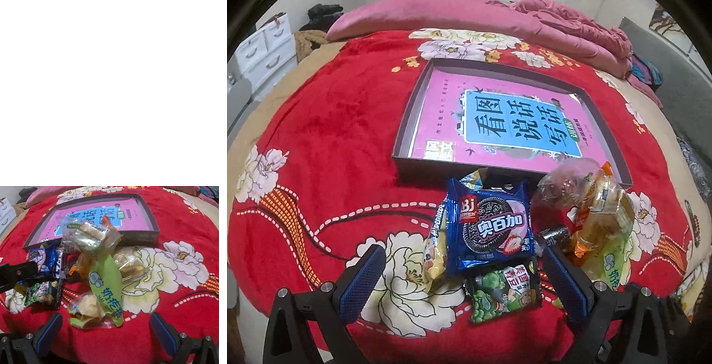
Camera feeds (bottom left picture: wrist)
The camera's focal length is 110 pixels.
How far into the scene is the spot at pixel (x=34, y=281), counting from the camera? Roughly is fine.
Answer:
It's roughly 15 cm from the lens.
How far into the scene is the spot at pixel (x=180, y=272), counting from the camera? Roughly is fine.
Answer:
It's roughly 14 cm from the lens.
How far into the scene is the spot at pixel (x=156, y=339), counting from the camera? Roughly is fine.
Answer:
It's roughly 10 cm from the lens.
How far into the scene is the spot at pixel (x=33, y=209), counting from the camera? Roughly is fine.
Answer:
It's roughly 39 cm from the lens.
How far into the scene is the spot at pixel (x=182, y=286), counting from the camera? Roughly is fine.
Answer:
It's roughly 13 cm from the lens.
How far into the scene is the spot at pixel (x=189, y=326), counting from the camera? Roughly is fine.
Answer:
It's roughly 10 cm from the lens.
